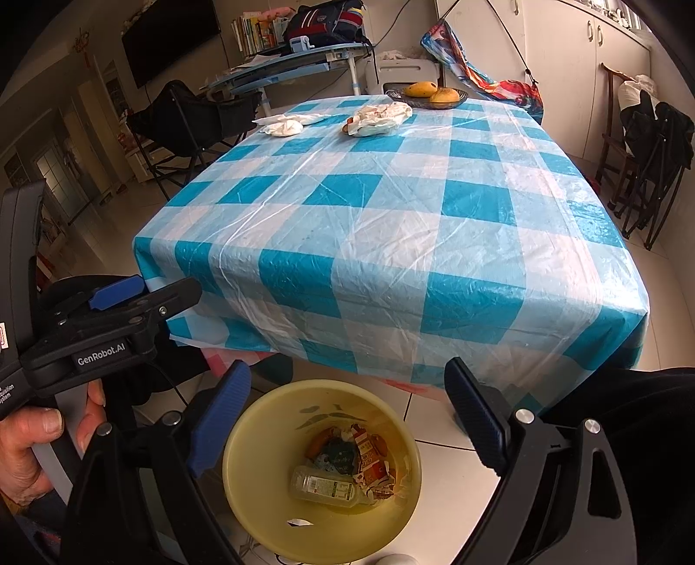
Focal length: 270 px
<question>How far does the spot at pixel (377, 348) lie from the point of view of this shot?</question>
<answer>approx. 0.207 meters</answer>
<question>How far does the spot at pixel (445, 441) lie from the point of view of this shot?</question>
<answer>approx. 0.428 meters</answer>
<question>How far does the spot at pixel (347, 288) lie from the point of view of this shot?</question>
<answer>approx. 0.156 meters</answer>
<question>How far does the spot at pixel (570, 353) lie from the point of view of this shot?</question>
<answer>approx. 0.130 meters</answer>
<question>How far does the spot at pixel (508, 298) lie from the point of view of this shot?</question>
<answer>approx. 0.123 meters</answer>
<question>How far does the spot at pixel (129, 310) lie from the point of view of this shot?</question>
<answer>approx. 0.098 meters</answer>
